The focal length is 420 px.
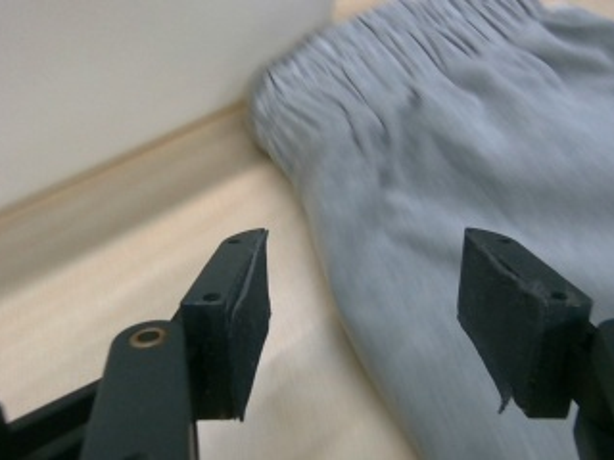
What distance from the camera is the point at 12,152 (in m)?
0.145

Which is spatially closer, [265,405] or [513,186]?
[265,405]

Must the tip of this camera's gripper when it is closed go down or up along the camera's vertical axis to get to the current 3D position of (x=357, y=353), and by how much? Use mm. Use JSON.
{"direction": "down", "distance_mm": 31}

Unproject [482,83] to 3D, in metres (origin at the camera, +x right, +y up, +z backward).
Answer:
(0.084, 0.070, -0.192)

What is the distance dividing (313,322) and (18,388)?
0.097m

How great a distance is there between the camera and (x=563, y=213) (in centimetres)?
15.9

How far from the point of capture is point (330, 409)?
13.3 centimetres

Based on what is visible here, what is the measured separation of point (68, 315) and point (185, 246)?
1.81 inches

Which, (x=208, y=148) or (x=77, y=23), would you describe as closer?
(x=77, y=23)

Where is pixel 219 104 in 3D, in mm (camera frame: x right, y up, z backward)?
(-38, 55, -183)

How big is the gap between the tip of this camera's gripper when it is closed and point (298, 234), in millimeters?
58

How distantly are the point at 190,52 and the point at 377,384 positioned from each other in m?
0.130

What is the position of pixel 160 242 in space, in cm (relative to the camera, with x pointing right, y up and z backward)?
(-5.7, -0.5, -16.4)

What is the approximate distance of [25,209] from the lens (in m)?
0.168

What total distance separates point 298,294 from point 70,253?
0.290 ft

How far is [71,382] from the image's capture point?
0.139m

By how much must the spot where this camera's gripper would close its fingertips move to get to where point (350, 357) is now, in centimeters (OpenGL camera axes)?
(-0.3, -3.4, -2.0)

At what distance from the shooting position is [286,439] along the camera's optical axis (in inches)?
5.07

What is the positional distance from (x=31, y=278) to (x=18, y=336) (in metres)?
0.021

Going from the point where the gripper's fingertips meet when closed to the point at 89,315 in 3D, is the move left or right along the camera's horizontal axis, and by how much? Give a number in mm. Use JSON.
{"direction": "left", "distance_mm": 93}

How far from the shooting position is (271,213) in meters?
0.171

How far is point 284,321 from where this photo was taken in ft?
0.486

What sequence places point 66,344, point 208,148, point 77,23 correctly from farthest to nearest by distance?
point 208,148 > point 66,344 > point 77,23

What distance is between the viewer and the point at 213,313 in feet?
0.224

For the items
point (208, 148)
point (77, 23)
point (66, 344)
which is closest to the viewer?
point (77, 23)

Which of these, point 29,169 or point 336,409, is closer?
point 336,409

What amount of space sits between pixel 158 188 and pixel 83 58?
2.30 inches
